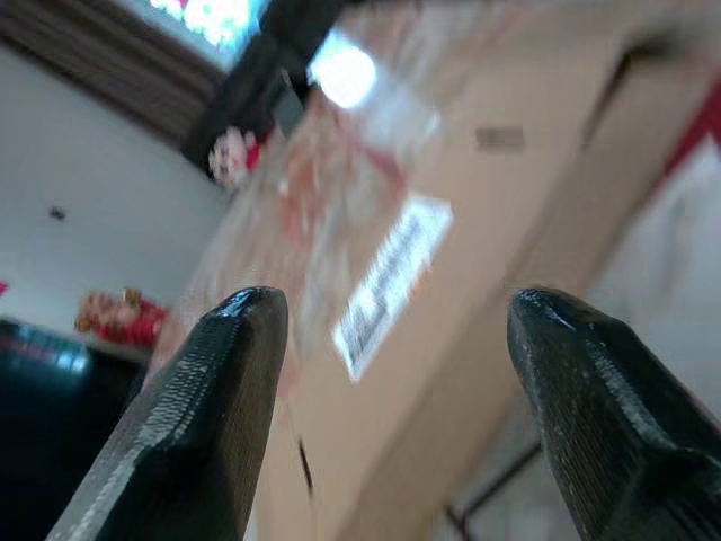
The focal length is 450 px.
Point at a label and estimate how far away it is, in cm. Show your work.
Location: (376, 304)
Edge pixels: (344, 359), (437, 199)
Span in pixels = √((437 - 344)² + (359 - 199)²) = 185 px
Real span ≈ 9.8 cm
Depth = focal length × real span / span in pixels = 450 × 9.8 / 185 = 23.8 cm
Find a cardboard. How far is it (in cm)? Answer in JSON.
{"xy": [542, 196], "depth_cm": 17.2}
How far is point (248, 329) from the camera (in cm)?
7.5
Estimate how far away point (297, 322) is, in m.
0.348
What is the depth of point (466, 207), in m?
0.211
